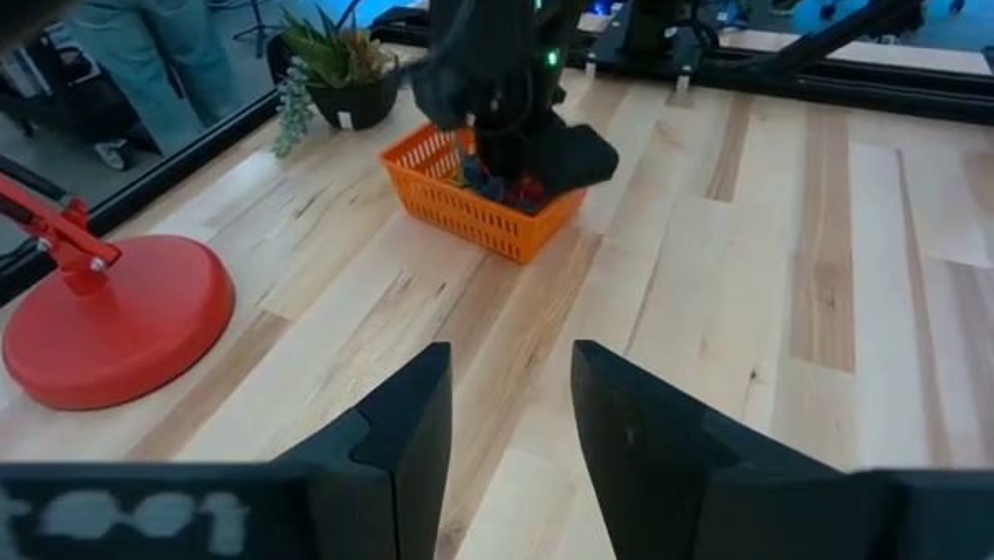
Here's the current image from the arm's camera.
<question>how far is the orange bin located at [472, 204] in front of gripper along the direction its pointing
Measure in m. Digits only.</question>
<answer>0.297</answer>
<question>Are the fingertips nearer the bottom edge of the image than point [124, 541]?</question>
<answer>no</answer>
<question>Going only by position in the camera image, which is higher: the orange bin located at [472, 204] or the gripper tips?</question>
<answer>the orange bin located at [472, 204]</answer>
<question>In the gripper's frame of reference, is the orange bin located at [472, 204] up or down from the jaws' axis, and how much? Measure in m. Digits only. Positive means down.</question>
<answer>0.034</answer>
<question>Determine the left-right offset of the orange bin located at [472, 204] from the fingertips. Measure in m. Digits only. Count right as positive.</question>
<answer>-0.007</answer>
